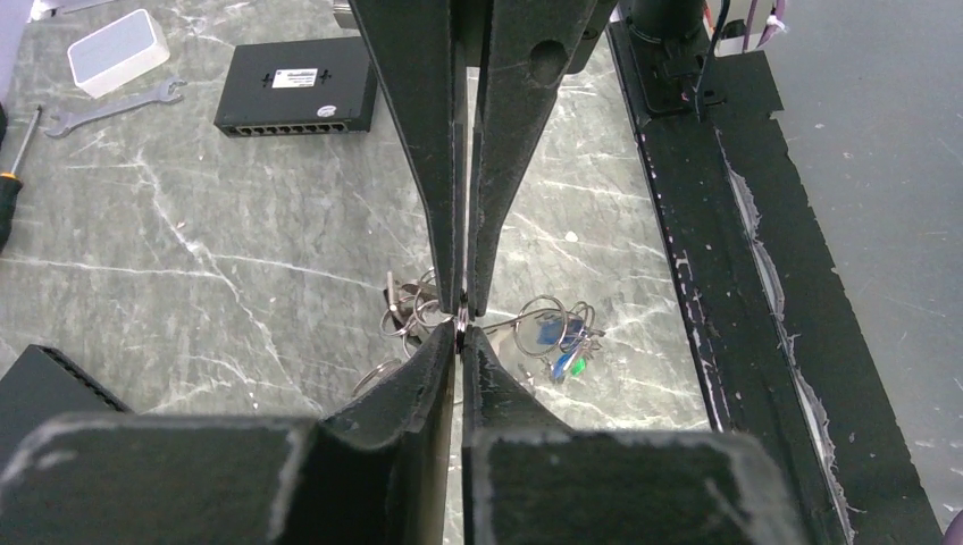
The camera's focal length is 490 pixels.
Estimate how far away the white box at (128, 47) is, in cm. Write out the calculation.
Real span ≈ 11.0 cm
Endpoints: (74, 77), (161, 30)
Apparent span = √((161 − 74)² + (77 − 30)²) = 99 px
Distance from the camera = focal length × real span ÷ apparent span = 490 × 11.0 ÷ 99 = 54.4 cm
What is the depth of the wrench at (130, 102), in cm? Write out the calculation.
Real span ≈ 15.6 cm
Endpoints: (49, 128), (175, 89)
Apparent span = √((175 − 49)² + (128 − 89)²) = 132 px
Distance from the camera = focal length × real span ÷ apparent span = 490 × 15.6 ÷ 132 = 57.9 cm
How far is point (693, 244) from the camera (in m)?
0.401
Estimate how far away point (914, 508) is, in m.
0.320
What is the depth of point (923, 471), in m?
0.326
